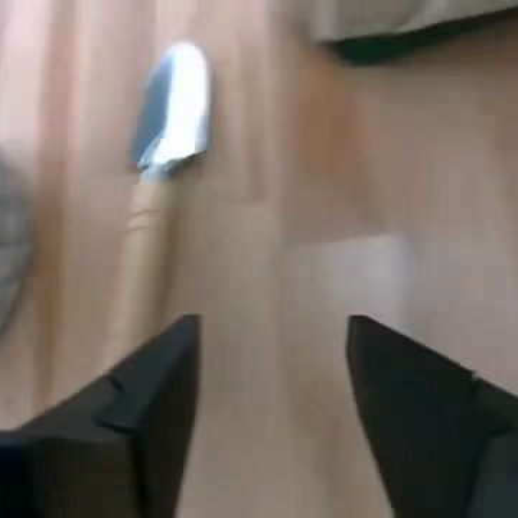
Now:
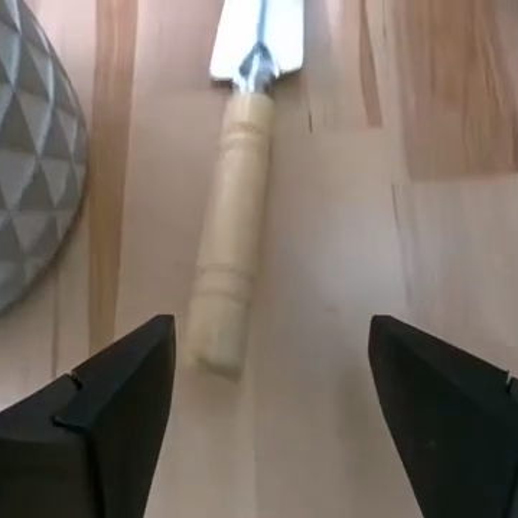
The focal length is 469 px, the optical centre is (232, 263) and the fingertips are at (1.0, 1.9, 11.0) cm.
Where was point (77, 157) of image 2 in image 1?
[19, 240]
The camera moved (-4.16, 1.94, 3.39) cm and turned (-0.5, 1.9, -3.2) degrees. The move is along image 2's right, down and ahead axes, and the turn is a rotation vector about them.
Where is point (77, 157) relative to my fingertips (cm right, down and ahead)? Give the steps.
In image 1: (19, 240)
Lens distortion: small
Without the rotation = (19, 240) rotated by (0.5, -1.9, 3.2) degrees = (2, 223)
Disparity in x = 2 - 77 = -75 px
Pixels from centre = 2 - 232 = -230 px
Depth = (focal length · move right - pixels from centre · move ahead) / disparity = (469 · (-4.16) - (-230) · 3.39) / (-75) = (-1951.04 - (-779.7)) / (-75) = -1171.34 / (-75) = 15.6 cm
Right of the camera = (x - centre x) · depth / focal length = (77 - 232) · 15.6 / 469 = -5.2 cm
Down from the camera = (y - centre y) · depth / focal length = (157 - 263) · 15.6 / 469 = -3.5 cm
Offset = (right, down, depth) - fingertips = (-5.2, -3.5, 15.6) - (1.0, 1.9, 11.0) = (-6.2, -5.4, 4.6) cm
Between the fingers? no
